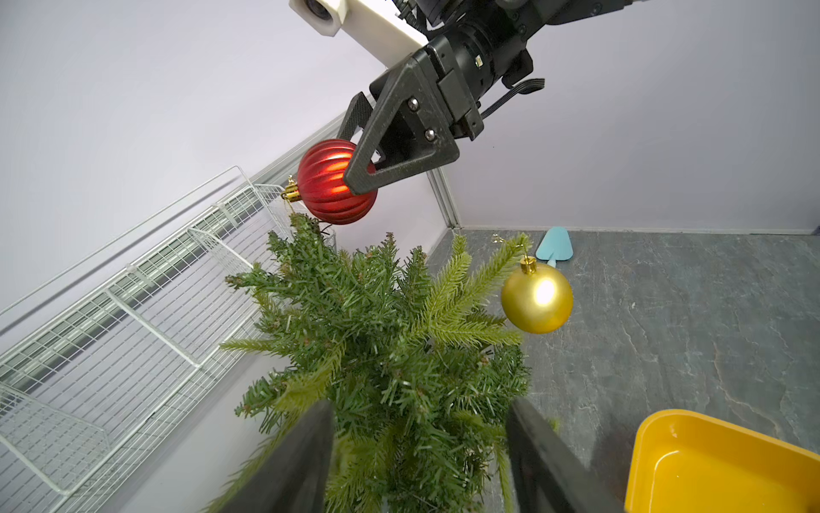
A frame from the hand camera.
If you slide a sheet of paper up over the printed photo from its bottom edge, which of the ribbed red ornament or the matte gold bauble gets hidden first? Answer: the matte gold bauble
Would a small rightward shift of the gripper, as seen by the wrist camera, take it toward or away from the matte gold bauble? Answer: toward
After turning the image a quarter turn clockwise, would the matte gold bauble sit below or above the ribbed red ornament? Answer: below
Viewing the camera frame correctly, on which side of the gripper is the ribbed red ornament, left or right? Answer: left
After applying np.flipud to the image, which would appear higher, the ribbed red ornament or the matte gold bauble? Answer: the matte gold bauble
